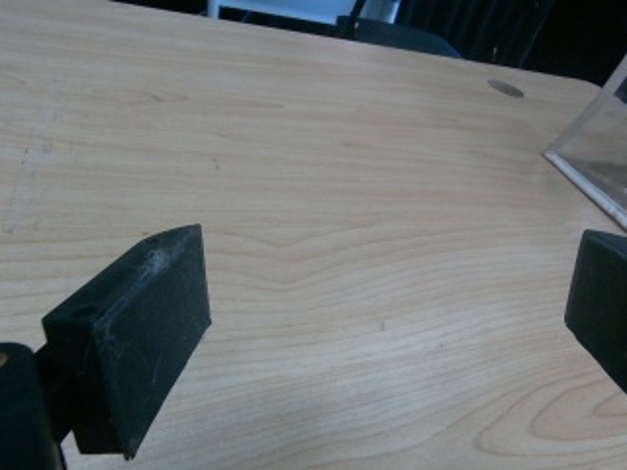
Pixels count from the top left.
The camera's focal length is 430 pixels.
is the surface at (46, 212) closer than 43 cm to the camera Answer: yes
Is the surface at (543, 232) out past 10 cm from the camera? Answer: yes
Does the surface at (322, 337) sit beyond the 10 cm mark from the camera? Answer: yes
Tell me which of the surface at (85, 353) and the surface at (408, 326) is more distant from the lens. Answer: surface at (408, 326)
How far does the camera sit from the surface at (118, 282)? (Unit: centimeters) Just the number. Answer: 7.5
